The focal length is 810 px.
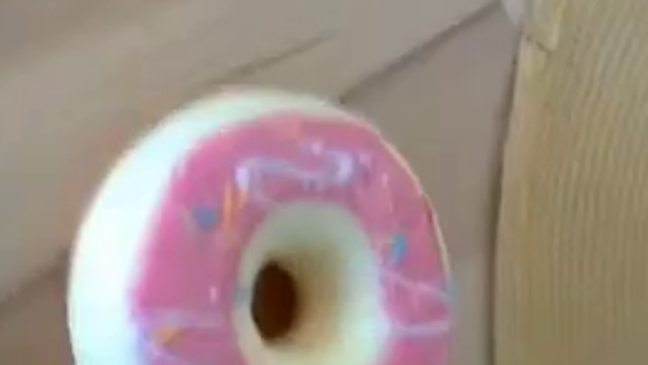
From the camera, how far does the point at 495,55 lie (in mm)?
304

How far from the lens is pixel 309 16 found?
0.249 metres

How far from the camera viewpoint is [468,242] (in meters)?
0.275

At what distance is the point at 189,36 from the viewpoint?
217mm

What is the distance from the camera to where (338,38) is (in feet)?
0.837

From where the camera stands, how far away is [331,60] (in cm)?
25.1

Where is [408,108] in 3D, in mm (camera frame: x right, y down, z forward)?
(25, -23, 269)

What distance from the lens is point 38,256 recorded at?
176 millimetres

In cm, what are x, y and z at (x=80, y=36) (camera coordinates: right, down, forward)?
(-6.0, -3.6, 19.5)

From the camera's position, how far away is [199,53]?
21.9cm

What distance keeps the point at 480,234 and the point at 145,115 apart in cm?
12.8
